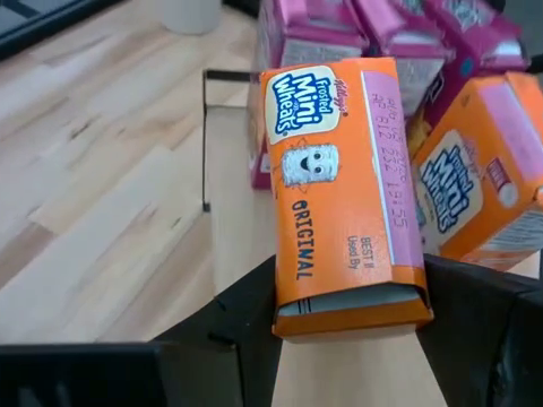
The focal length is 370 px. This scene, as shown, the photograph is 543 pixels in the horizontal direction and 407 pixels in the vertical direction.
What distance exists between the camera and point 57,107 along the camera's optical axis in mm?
466

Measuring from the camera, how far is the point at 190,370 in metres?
0.04

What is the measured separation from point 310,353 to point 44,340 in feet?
0.80

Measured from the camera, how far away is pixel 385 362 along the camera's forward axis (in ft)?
0.66

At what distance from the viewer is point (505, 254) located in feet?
0.58

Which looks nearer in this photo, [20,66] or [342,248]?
[342,248]

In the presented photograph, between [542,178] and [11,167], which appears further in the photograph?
[11,167]

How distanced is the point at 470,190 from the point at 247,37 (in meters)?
0.53

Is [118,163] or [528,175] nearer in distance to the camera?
[528,175]

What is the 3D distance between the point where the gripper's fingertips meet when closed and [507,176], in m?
0.10

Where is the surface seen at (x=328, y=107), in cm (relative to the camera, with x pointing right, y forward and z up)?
(1.4, 9.0, 2.4)

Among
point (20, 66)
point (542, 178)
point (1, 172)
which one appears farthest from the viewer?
point (20, 66)

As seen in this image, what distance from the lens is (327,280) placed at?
3.04 inches

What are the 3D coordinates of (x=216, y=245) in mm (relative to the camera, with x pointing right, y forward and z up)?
(-33, 231, -26)

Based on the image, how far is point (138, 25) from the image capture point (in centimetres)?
58.1

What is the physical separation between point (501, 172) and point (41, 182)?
0.42 m

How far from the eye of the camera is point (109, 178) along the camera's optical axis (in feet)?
1.38

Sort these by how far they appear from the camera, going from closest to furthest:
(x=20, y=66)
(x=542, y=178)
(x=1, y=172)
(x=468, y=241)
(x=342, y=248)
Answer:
(x=342, y=248) → (x=542, y=178) → (x=468, y=241) → (x=1, y=172) → (x=20, y=66)

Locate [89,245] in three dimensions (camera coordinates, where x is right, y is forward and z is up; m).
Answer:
(-0.175, 0.374, -0.041)

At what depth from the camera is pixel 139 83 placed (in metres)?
0.51

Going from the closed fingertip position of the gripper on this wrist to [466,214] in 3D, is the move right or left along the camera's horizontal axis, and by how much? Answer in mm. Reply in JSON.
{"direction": "right", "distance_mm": 76}

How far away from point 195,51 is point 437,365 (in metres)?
0.58

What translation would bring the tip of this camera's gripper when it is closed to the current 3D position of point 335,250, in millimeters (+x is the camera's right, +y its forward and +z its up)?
(-8, -29, 10)

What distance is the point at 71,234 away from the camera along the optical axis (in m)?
0.38

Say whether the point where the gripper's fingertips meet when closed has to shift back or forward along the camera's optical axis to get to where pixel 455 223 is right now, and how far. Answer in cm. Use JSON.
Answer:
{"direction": "forward", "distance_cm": 7.3}

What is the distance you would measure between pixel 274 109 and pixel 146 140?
1.304 ft

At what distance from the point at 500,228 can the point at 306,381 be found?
0.407ft
